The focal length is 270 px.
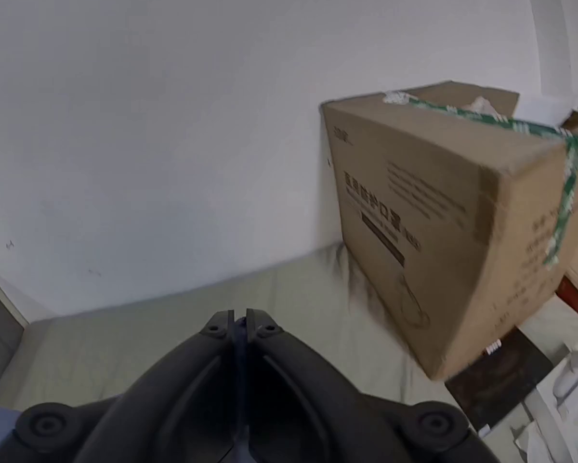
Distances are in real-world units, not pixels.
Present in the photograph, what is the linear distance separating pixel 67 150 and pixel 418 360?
1.11 m

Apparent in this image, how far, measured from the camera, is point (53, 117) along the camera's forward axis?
0.54 metres

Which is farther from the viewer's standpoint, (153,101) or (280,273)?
(280,273)

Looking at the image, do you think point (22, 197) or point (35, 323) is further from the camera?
point (35, 323)

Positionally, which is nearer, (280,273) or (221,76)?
(221,76)

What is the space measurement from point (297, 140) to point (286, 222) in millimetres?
278

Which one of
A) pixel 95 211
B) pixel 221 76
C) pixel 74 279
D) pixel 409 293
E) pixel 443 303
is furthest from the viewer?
pixel 74 279

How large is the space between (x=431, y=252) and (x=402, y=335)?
0.977 ft

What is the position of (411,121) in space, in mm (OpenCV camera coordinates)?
(240, -197, 463)

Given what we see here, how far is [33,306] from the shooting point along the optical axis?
82.7 centimetres

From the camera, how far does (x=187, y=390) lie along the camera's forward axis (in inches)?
2.45

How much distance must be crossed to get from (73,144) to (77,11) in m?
0.40

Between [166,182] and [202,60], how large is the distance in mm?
371

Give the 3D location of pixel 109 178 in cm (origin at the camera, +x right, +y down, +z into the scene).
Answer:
(-53.5, -15.3, 68.6)

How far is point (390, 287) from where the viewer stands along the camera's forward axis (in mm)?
680

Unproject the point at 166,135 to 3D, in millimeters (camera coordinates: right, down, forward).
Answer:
(-339, -268, 677)

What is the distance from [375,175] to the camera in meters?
0.59

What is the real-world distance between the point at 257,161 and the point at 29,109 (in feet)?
2.46

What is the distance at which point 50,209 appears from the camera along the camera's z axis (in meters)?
0.67

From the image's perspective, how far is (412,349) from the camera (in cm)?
60.5

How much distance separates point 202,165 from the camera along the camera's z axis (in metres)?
0.75

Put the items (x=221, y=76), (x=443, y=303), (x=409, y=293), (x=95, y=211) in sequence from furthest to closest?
1. (x=95, y=211)
2. (x=221, y=76)
3. (x=409, y=293)
4. (x=443, y=303)

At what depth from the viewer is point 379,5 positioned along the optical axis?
0.62 metres
